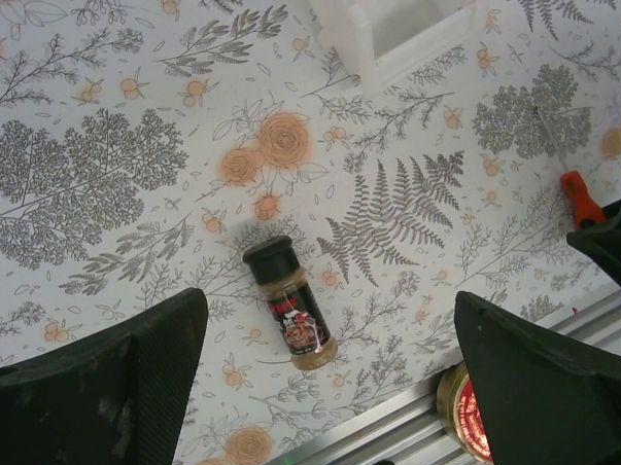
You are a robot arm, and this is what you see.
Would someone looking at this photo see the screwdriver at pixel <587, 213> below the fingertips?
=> no
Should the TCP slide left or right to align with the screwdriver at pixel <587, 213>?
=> right
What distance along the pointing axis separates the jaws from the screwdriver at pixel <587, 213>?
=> 0.193 m
